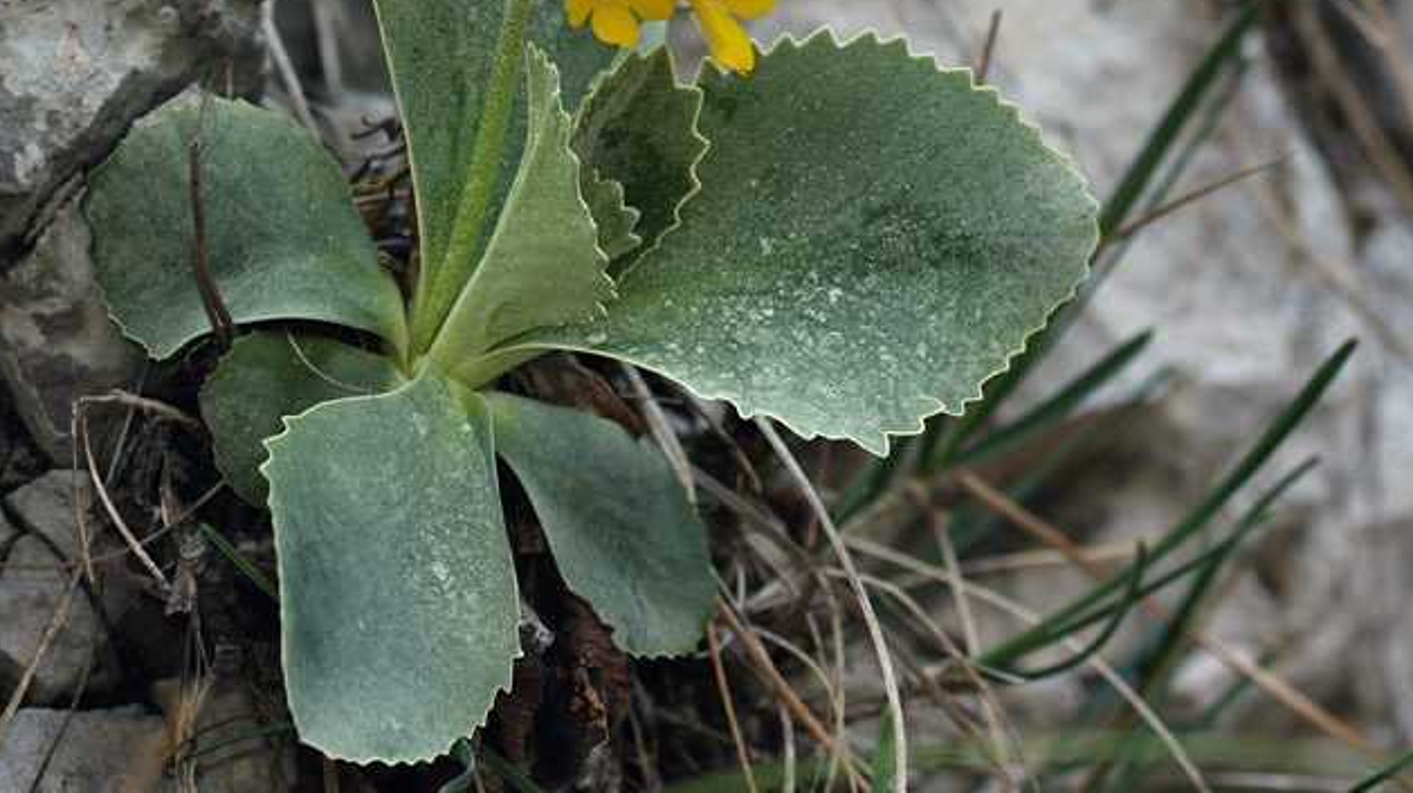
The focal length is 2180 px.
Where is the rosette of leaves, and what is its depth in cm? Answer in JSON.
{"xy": [580, 252], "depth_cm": 24.5}
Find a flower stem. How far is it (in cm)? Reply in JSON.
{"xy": [481, 158], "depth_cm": 25.9}
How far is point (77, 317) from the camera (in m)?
0.268
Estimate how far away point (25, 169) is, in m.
0.261
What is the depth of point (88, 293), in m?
0.269
